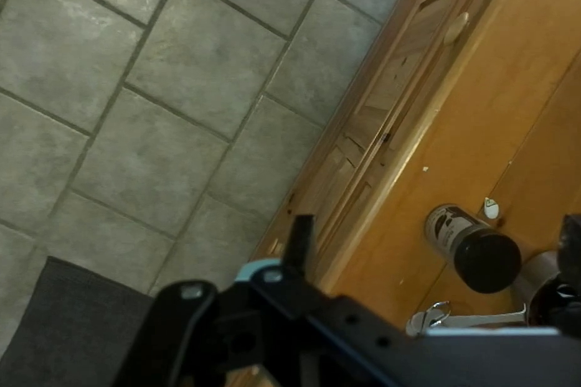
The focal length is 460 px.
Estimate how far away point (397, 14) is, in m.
1.10
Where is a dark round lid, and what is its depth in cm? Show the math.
Pixel: (487, 259)
Edges: (465, 238), (511, 283)
Size in pixels = √((511 - 465)² + (283 - 238)²) = 64 px
Actual size ≈ 4.4 cm
Distance = focal length × actual size / size in pixels = 460 × 4.4 / 64 = 31.6 cm
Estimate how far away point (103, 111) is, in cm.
113.5
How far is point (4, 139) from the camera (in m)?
1.11
